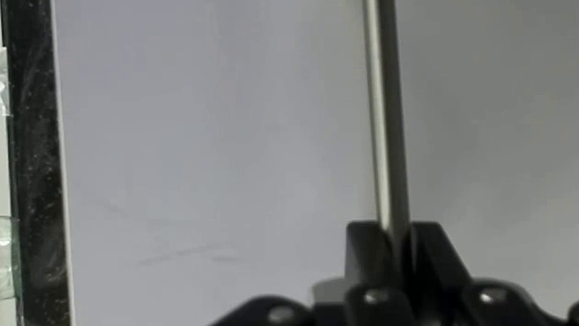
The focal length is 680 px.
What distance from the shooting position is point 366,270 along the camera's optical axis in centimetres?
14.3

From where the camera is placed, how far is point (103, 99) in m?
0.186

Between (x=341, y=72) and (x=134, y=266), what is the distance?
0.272 ft

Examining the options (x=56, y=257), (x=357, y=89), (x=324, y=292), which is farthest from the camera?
(x=56, y=257)

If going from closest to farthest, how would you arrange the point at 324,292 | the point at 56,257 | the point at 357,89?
the point at 324,292 < the point at 357,89 < the point at 56,257

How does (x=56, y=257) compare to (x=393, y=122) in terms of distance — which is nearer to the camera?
(x=393, y=122)

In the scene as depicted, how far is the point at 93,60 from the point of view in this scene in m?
0.186

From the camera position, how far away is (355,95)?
204mm

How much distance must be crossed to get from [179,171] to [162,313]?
4.0 cm

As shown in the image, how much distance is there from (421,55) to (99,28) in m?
0.095

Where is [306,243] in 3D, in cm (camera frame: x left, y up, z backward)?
(-0.5, -2.4, -19.7)

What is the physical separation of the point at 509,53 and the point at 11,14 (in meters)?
0.313

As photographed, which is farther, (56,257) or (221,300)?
(56,257)

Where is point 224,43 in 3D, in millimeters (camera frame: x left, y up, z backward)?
(19, 34, -197)

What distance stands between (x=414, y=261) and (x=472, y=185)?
59 mm

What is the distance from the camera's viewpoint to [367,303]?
0.124 m

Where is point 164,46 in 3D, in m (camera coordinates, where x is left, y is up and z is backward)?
(0.036, 0.033, -0.193)

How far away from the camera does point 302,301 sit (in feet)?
0.637

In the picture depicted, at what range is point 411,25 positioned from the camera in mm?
208

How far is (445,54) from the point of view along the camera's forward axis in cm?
21.0

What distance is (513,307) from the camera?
12.4 cm

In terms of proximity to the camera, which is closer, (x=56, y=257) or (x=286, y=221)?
(x=286, y=221)

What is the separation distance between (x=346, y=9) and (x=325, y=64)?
0.059ft
